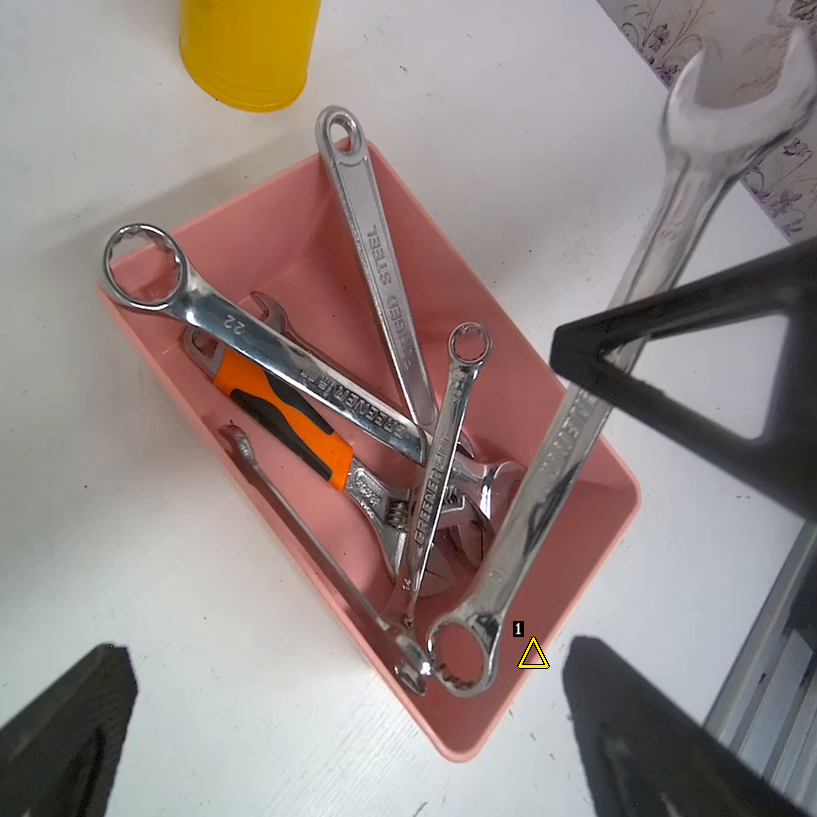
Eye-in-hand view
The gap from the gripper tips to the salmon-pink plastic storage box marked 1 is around 13.7 cm.
